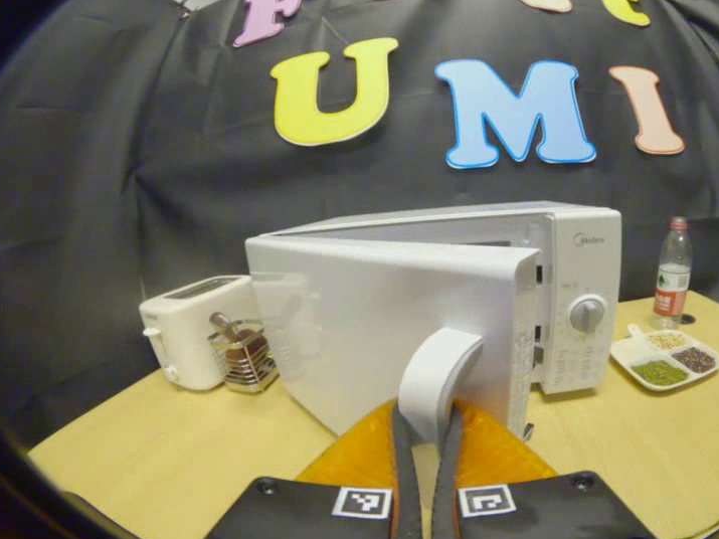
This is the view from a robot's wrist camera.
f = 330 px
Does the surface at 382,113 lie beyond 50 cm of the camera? Yes.
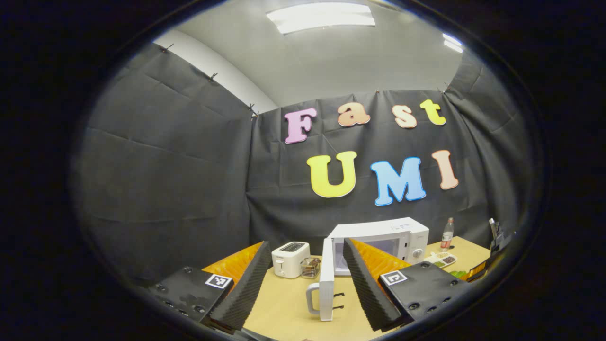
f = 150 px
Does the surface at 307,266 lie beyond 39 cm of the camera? Yes.
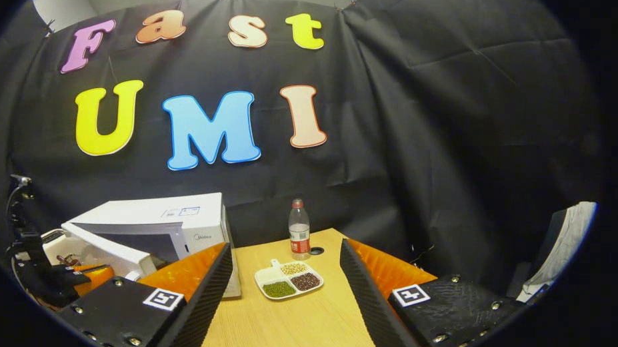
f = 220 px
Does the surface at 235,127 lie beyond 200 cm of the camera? No.
